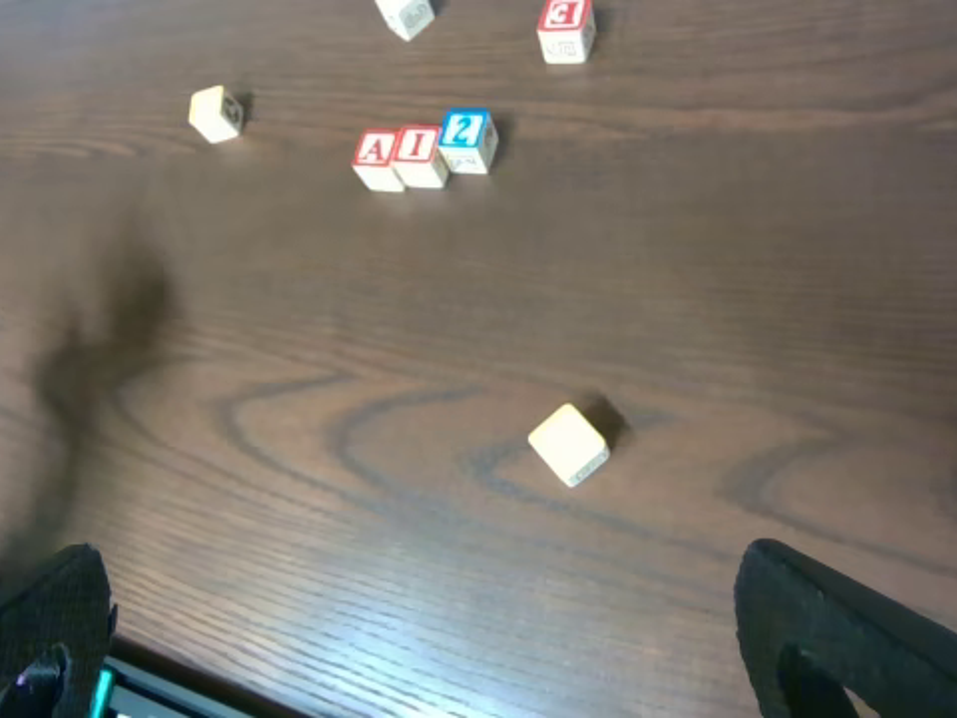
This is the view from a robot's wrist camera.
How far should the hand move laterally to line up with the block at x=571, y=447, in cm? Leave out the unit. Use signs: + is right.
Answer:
8.1
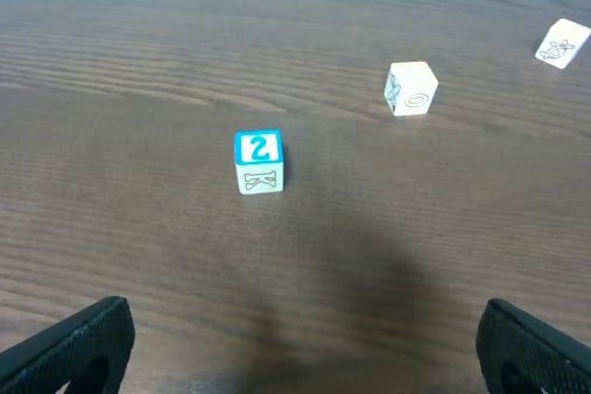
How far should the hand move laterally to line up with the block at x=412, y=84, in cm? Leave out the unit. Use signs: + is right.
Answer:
8.4
